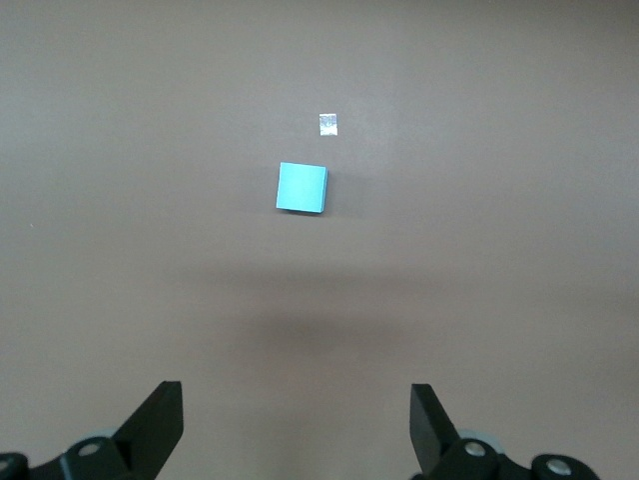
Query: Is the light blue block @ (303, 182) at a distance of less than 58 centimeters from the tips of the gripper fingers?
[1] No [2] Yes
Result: [2] Yes
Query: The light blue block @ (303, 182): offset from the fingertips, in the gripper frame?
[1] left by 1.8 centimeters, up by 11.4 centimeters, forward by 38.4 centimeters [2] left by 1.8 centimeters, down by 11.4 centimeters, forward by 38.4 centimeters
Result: [1] left by 1.8 centimeters, up by 11.4 centimeters, forward by 38.4 centimeters
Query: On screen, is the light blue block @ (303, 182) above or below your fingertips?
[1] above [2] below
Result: [1] above
